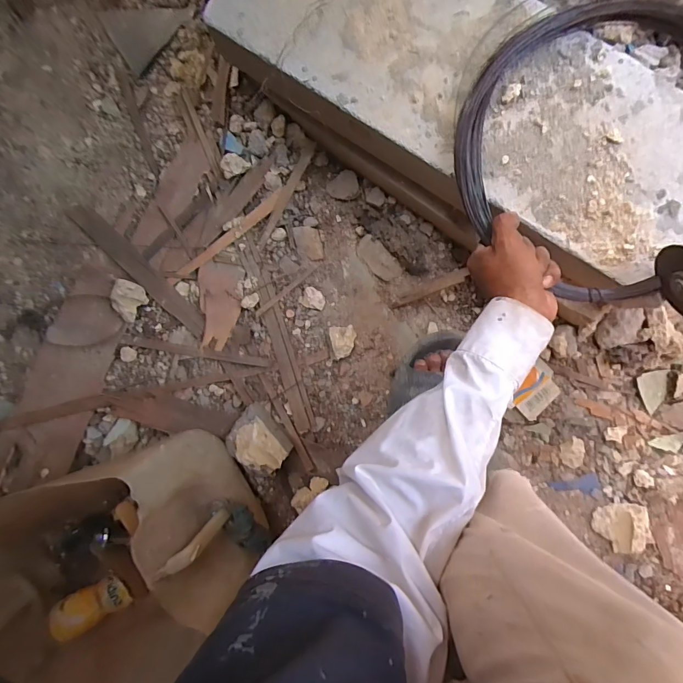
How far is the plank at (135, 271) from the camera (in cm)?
58.5
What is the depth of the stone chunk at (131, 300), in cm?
58.5
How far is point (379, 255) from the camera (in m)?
0.565
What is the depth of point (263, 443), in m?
0.541
